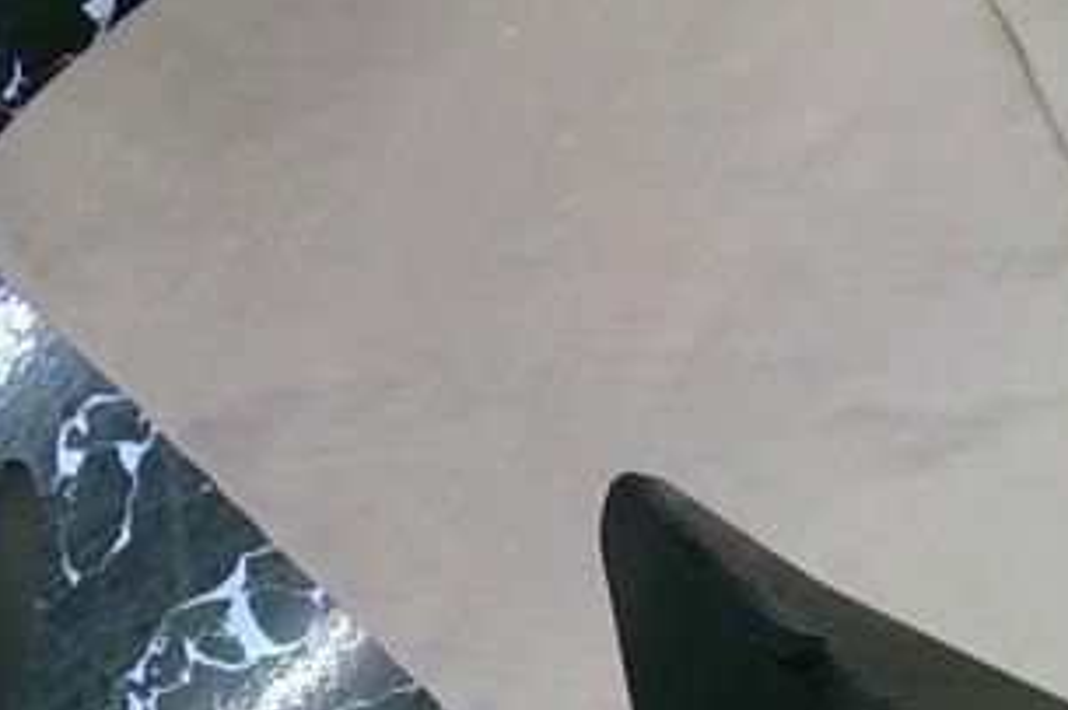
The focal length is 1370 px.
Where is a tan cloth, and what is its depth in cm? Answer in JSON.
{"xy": [597, 134], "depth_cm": 28.1}
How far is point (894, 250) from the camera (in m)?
0.308
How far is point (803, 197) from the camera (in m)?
0.298
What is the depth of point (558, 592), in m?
0.313
